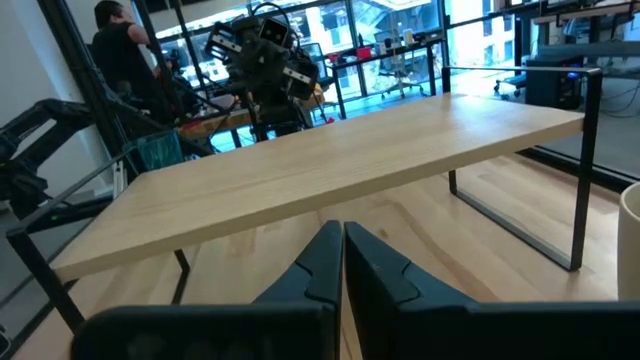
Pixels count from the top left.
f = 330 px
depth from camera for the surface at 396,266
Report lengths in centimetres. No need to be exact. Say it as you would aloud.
seven centimetres
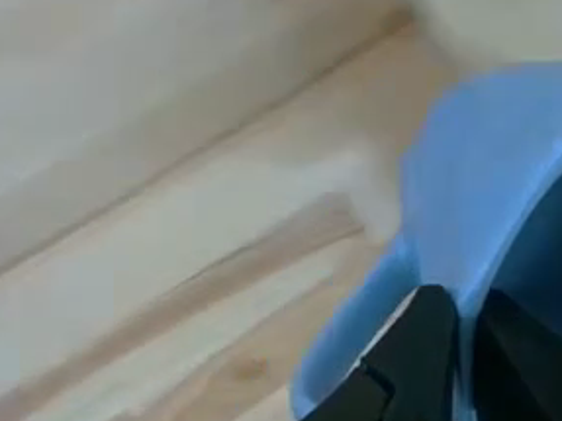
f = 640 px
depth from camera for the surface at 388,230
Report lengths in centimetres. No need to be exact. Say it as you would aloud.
thirty-eight centimetres
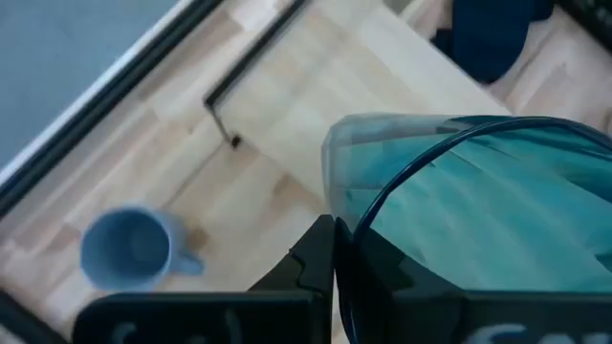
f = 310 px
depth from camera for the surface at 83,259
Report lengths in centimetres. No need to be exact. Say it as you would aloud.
thirty-one centimetres
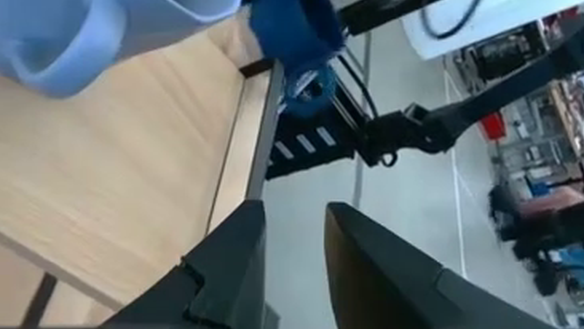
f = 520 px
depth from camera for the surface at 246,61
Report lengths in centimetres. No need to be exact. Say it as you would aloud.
forty-one centimetres
